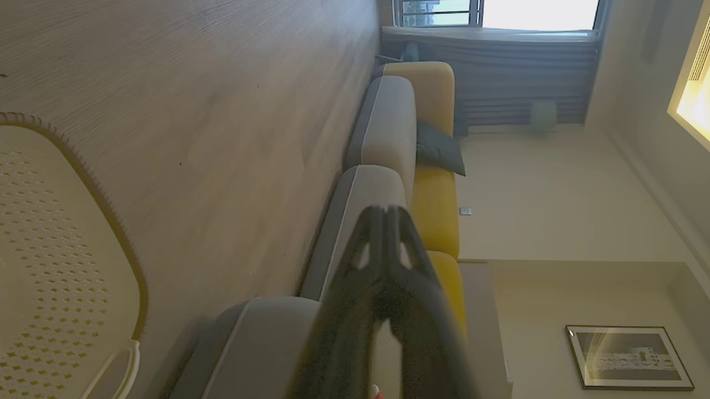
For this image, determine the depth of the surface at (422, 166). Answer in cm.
300.2 cm
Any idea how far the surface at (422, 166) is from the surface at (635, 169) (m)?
2.111 m
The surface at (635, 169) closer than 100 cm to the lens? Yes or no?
no
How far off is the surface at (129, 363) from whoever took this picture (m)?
0.482 m
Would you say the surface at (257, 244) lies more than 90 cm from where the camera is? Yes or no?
yes
